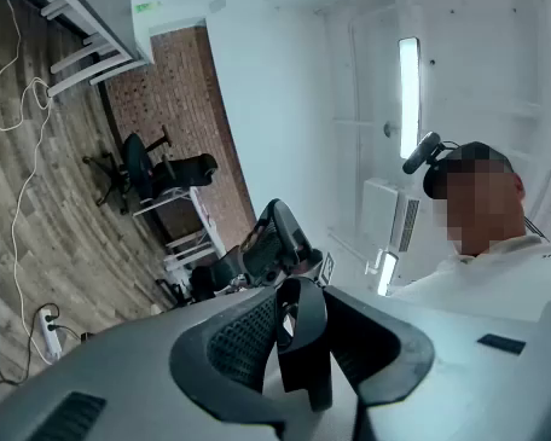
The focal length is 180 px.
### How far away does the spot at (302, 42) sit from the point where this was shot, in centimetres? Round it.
169 centimetres

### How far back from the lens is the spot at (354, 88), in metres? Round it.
1.86 metres

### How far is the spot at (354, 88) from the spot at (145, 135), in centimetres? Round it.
268 centimetres

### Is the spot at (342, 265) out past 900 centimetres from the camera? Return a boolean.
false

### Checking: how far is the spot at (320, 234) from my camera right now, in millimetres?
3633 millimetres

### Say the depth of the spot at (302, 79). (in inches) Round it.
77 inches

